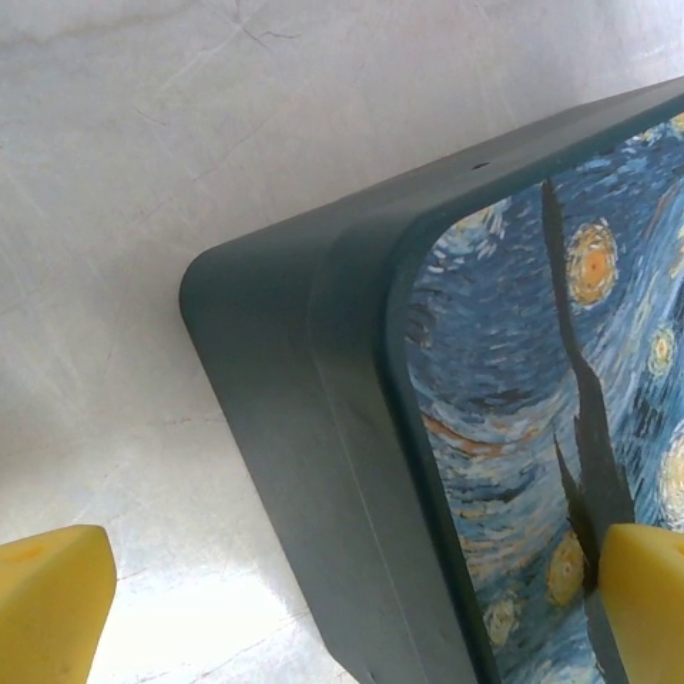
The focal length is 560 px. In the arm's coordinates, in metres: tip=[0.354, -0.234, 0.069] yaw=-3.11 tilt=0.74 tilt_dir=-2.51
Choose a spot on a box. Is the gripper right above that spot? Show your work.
Box: at (331, 428)
Spot straight below the gripper: (355, 555)
Offset right in the image: about -0.010 m
Offset up in the image: about 0.024 m
Image right, in the arm's axes = (cos(yaw), sin(yaw)) = (cos(-3.11), sin(-3.11)) = (-1.000, -0.032)
Image up, in the arm's axes = (-sin(yaw), cos(yaw)) = (0.032, -1.000)
Move = offset right * image right + offset up * image up = -0.010 * (-1.000, -0.032) + 0.024 * (0.032, -1.000) = (0.011, -0.024) m
Target = tip + move = (0.354, -0.234) + (0.011, -0.024) = (0.365, -0.258) m
Length of the move = sqrt(0.011^2 + (-0.024)^2) = 0.026 m
Lined up (within 0.02 m)? 0.026 >= 0.02, so no
